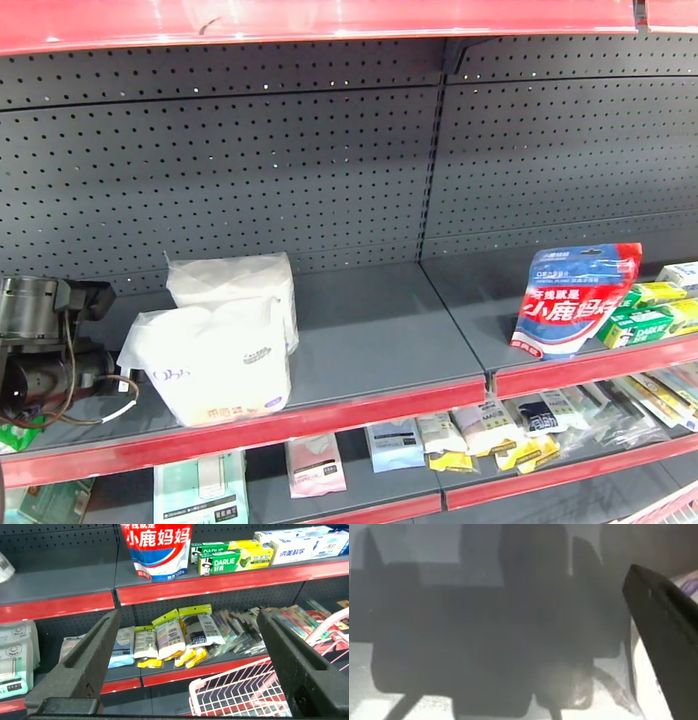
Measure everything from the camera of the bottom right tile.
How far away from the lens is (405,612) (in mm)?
180

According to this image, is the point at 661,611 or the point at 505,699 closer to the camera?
the point at 661,611

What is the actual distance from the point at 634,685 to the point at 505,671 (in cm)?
5.3

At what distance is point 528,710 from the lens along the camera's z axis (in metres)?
0.185

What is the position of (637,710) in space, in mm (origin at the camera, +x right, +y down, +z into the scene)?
(46, 36, 192)

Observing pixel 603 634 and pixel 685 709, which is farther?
pixel 603 634

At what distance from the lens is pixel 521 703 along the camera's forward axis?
0.185m

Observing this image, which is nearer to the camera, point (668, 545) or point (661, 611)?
point (661, 611)

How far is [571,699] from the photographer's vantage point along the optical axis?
0.616 ft

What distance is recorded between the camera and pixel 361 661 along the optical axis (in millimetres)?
177

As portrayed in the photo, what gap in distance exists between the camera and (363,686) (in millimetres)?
177

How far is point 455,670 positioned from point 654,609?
92 millimetres

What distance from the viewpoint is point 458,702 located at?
18.2 cm

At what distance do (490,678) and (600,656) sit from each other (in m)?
0.047

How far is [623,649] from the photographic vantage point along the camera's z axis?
0.191m

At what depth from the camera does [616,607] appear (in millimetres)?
191

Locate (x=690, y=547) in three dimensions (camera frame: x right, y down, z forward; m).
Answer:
(0.069, -0.032, 0.196)

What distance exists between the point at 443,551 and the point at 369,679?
6.5 centimetres

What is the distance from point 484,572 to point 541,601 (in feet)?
0.090

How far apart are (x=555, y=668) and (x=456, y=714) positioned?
46mm

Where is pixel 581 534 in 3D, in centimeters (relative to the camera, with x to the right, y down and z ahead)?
(2.4, -3.8, 19.1)
